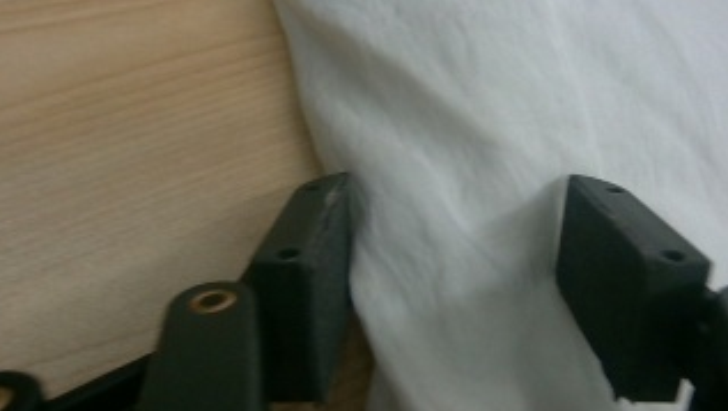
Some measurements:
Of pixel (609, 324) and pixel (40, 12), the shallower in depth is pixel (609, 324).
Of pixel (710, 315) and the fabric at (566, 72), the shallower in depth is pixel (710, 315).
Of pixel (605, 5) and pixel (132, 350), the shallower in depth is pixel (132, 350).
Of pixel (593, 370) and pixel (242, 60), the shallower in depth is pixel (593, 370).
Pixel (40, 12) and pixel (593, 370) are 140 millimeters apart.
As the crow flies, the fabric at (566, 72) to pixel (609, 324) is 64 millimeters.
